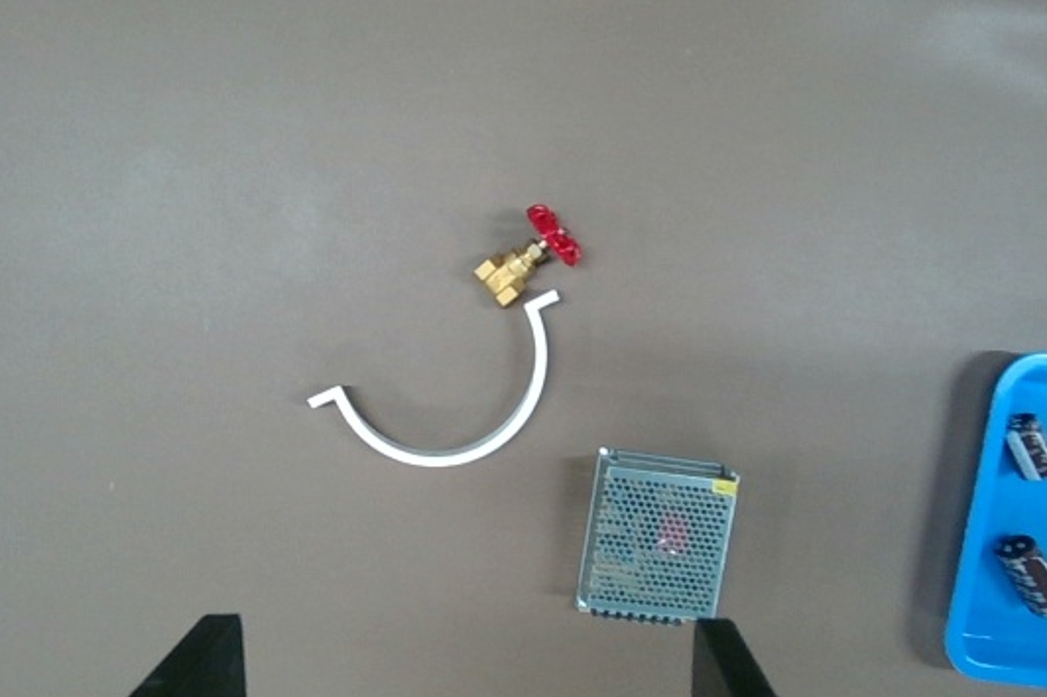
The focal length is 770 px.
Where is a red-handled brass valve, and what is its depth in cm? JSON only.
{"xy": [506, 272], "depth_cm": 55.2}
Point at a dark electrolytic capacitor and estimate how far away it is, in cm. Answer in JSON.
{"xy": [1024, 560], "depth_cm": 59.3}
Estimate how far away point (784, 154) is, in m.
0.580
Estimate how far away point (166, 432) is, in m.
0.573
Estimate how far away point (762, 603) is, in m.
0.614
